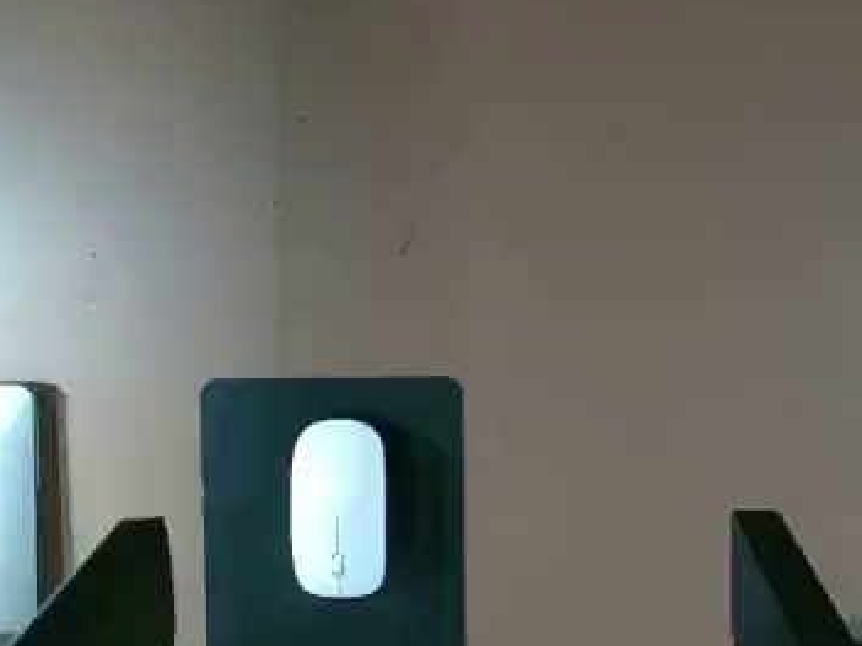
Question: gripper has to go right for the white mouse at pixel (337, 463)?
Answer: no

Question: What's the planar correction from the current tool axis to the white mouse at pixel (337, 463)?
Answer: Shift 3.8 inches to the left and 6.2 inches down.

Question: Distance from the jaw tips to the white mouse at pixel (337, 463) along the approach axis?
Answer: 15.5 inches more.

